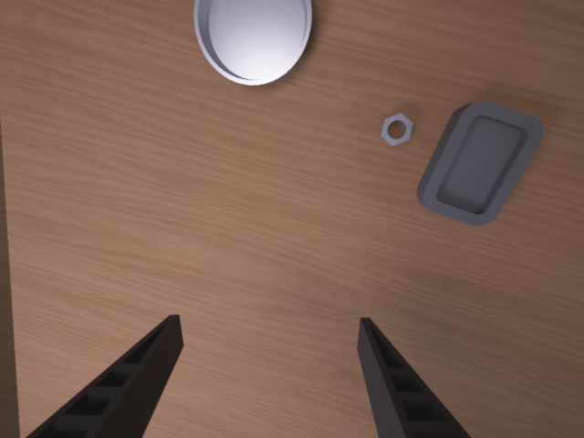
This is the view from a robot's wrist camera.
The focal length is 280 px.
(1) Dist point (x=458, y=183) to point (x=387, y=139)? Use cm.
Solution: 6 centimetres
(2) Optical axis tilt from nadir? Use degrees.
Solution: 18°
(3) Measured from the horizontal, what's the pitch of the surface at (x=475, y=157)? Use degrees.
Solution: 0°
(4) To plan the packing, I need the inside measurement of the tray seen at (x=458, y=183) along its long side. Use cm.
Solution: 6 centimetres
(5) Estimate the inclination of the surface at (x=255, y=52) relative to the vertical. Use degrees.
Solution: 90°
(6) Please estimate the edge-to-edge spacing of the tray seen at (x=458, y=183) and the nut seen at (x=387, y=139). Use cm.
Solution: 2 centimetres
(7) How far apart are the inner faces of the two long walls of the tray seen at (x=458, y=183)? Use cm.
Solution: 4 centimetres
